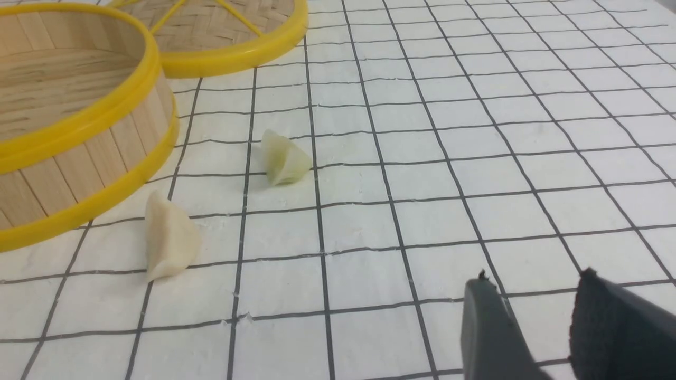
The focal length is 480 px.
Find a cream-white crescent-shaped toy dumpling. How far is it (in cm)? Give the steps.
Position in the image: (172, 234)
Endpoints: (145, 236), (199, 234)
Span in pixels = sqrt((199 - 145)^2 + (236 - 234)^2) = 54 px
Physical span ≈ 3.0 cm
Distance = focal length * physical span / span in pixels = 480 * 3.0 / 54 = 26.7 cm
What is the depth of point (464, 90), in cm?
41.5
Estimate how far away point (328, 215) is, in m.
0.304
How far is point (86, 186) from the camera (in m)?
0.293
